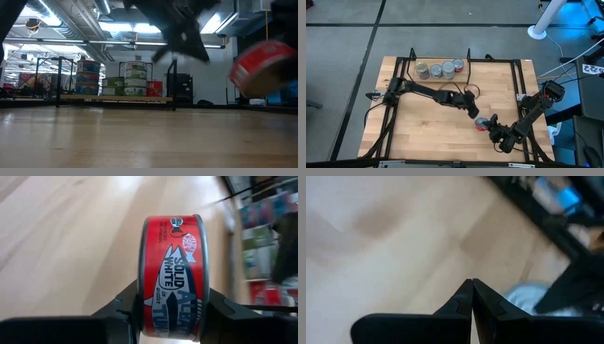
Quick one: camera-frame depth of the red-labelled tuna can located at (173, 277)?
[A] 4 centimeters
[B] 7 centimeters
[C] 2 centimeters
[B] 7 centimeters

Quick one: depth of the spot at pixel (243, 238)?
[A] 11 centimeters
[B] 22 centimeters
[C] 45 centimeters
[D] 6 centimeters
[C] 45 centimeters

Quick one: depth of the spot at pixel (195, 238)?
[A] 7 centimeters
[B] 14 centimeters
[A] 7 centimeters

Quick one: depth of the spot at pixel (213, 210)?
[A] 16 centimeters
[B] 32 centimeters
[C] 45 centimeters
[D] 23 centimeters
[C] 45 centimeters

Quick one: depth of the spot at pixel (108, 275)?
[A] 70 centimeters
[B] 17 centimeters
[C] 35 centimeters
[B] 17 centimeters

